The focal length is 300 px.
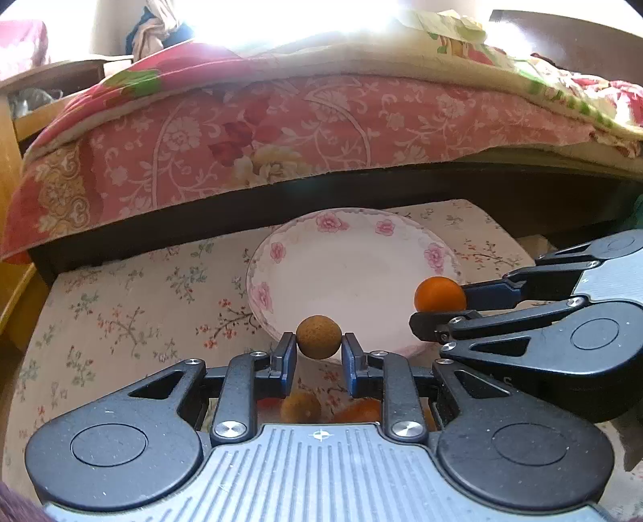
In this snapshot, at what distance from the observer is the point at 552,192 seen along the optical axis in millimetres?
437

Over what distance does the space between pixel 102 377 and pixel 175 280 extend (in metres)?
0.13

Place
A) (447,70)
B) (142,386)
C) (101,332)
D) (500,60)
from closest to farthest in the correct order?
(142,386)
(101,332)
(447,70)
(500,60)

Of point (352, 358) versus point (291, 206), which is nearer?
point (352, 358)

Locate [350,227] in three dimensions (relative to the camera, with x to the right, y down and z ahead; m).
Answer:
(0.031, -0.045, 0.308)

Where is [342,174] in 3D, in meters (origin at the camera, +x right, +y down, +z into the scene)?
(0.024, -0.109, 0.328)

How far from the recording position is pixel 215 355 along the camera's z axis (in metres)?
0.22

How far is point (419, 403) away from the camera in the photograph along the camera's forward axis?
0.237 ft

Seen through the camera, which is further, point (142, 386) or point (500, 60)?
point (500, 60)

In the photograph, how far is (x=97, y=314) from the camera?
0.807ft

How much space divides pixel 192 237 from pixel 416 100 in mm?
314

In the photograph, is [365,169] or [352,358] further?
[365,169]

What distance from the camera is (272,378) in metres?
0.10

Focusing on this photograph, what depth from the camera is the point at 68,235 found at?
0.880ft

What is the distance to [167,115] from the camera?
260 mm

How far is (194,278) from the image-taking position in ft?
0.94

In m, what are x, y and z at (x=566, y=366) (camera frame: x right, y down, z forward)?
(0.070, 0.027, 0.060)

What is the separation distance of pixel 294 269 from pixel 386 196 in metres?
0.16

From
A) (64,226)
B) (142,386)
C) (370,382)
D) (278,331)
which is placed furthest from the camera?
(64,226)

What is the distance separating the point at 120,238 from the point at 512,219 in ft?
1.95

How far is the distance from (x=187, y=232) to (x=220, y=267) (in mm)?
69

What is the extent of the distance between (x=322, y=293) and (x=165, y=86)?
0.26 m

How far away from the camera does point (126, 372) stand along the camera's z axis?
0.20 meters
